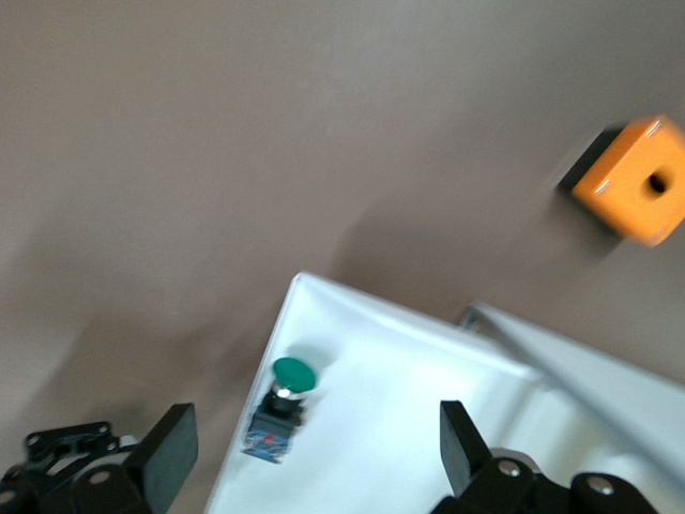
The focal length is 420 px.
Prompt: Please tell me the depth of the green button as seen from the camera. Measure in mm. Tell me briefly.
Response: Approximately 340 mm.

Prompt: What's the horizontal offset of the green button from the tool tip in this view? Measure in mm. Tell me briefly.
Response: For the green button: 30 mm left.

